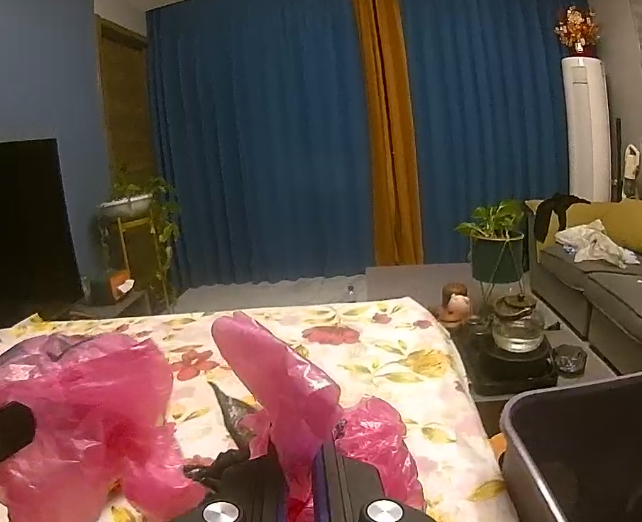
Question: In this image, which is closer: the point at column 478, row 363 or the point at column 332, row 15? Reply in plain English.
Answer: Comparing the point at column 478, row 363 with the point at column 332, row 15, the nearer to the camera is the point at column 478, row 363.

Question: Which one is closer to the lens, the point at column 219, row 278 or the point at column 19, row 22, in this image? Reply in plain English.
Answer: Of the point at column 19, row 22 and the point at column 219, row 278, the one nearer the lens is the point at column 19, row 22.

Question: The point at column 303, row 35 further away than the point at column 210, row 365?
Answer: yes

